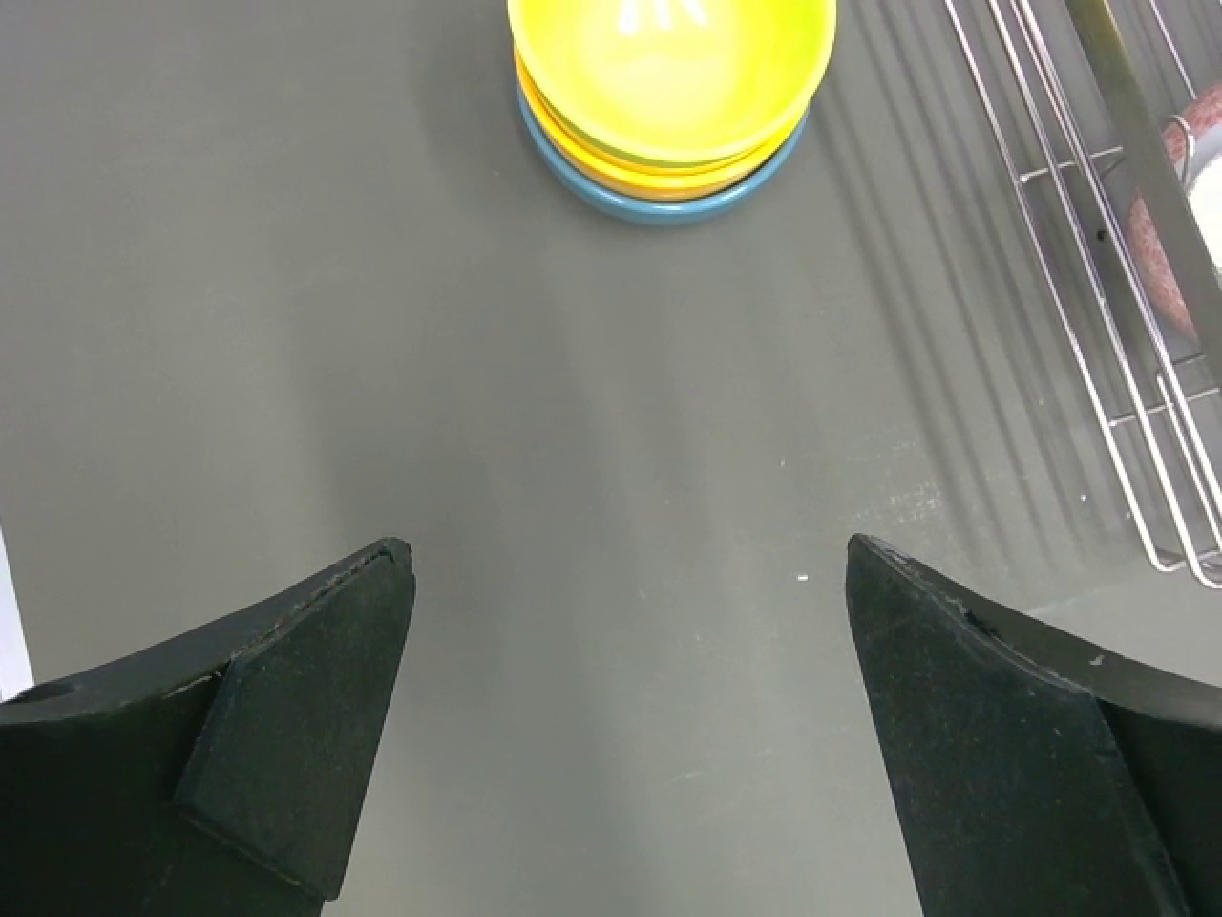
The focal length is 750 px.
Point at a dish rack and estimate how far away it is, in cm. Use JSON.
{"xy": [1152, 392], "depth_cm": 32.6}
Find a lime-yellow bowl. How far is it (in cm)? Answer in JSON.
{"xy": [663, 81], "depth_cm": 27.5}
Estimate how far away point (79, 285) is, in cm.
31.5
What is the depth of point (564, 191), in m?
0.325
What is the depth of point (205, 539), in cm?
30.7
